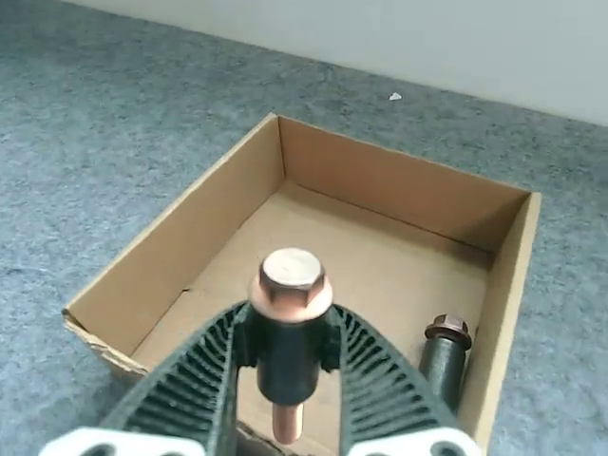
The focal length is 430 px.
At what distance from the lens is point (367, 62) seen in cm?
38.4

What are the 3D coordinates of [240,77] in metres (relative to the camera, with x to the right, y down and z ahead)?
(-0.067, -0.136, 0.387)

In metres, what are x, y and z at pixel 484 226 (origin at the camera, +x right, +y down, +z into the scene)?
(0.092, -0.001, 0.235)

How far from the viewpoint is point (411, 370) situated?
94mm

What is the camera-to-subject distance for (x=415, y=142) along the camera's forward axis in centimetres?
31.6

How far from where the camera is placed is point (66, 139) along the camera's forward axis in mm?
326

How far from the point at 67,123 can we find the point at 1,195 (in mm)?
84

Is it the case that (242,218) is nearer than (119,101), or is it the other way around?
(242,218)

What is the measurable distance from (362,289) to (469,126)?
0.176 m

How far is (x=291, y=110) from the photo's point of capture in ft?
1.144

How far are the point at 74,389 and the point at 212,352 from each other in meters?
0.133

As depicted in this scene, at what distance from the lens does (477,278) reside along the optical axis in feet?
0.757

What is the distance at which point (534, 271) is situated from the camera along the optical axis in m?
0.235

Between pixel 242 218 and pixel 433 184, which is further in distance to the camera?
pixel 242 218

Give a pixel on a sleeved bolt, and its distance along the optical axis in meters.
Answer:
(292, 286), 0.100 meters

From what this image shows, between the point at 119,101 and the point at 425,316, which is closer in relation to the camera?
the point at 425,316

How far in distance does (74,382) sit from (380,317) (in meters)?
0.145

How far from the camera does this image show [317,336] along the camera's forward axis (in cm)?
11.0
